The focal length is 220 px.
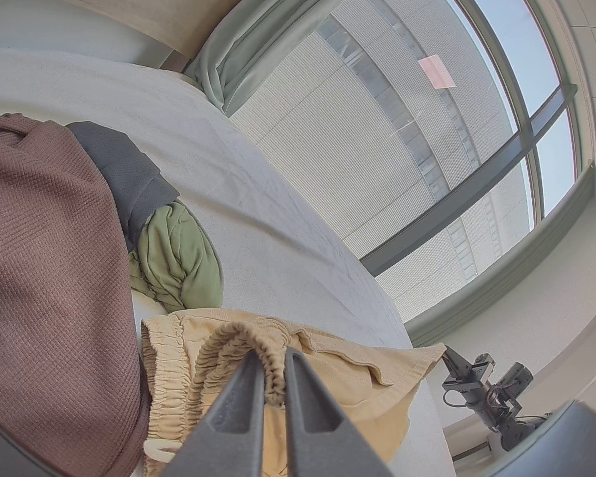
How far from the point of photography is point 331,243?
973 mm

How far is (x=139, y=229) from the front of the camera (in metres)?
0.158

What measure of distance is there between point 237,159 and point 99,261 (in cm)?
56.6

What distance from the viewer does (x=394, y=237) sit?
1483 millimetres

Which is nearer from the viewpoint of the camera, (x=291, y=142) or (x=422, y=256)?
(x=291, y=142)

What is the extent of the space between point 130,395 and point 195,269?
122mm

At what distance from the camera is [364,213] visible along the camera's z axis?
4.563 feet

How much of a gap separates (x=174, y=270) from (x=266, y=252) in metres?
0.237

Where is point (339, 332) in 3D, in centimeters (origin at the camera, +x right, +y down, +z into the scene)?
(9.6, 20.7, 45.6)

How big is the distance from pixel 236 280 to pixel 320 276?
0.320m

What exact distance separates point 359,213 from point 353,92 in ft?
2.389

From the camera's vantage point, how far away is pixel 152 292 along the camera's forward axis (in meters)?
0.169

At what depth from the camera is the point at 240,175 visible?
0.542 m

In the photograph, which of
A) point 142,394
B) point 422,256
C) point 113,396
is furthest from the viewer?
point 422,256

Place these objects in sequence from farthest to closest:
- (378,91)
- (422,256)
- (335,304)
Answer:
(422,256), (378,91), (335,304)

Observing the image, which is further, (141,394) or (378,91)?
(378,91)

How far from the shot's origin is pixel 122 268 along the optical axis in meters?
0.127

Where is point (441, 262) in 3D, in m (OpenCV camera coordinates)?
(1.099, 0.181, 1.494)

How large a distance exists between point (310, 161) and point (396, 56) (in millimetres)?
777

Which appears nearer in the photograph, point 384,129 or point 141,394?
point 141,394

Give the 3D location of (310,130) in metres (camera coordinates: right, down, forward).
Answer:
(0.079, -0.580, 1.090)

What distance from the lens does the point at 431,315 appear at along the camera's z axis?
5.116ft

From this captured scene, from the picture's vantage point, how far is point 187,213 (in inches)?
8.84
